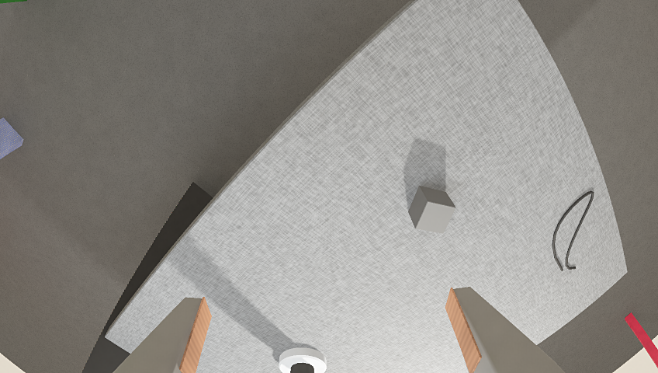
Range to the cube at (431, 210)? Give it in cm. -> 37.7
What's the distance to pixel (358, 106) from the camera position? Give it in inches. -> 14.1
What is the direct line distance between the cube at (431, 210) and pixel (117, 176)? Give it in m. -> 1.276
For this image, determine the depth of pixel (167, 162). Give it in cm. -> 116.0
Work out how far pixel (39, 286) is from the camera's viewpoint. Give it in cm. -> 151.0
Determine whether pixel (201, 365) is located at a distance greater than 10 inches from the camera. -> yes
